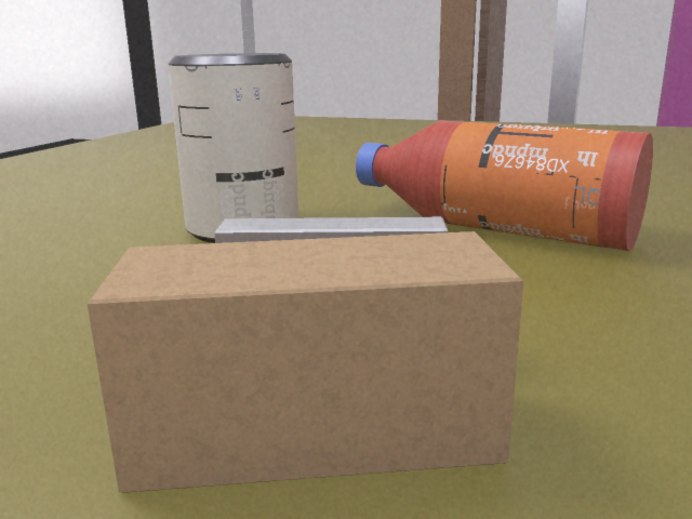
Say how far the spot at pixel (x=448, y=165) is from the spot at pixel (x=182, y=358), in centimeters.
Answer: 25
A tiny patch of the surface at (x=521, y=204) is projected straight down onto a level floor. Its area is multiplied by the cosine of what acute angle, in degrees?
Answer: 78
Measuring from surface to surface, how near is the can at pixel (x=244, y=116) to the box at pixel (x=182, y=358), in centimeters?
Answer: 18
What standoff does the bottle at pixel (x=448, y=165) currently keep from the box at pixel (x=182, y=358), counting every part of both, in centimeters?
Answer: 16
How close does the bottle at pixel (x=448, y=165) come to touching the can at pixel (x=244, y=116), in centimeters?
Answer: 4
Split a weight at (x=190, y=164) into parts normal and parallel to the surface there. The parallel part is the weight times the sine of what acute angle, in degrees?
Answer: 90
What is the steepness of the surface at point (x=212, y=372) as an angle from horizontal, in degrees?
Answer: 90
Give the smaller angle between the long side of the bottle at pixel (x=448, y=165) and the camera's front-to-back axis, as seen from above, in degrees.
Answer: 56
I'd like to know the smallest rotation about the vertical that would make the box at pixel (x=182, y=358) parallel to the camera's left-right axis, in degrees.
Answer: 5
